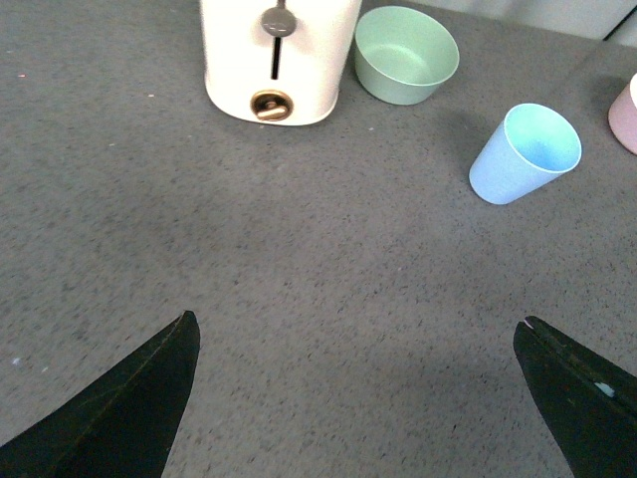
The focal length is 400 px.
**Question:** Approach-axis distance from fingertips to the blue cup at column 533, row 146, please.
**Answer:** 314mm

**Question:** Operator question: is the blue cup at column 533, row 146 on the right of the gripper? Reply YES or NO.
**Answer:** YES

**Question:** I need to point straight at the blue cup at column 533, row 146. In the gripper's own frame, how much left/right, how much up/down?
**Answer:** right: 208mm; down: 44mm

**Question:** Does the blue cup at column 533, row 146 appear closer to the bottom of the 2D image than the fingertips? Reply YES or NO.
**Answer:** NO

